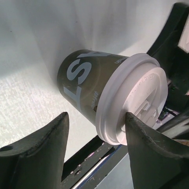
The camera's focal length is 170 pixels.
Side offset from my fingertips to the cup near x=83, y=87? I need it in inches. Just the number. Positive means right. -0.4
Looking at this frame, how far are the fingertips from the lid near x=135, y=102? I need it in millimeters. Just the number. 36
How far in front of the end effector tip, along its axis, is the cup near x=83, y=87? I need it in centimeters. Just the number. 2.2
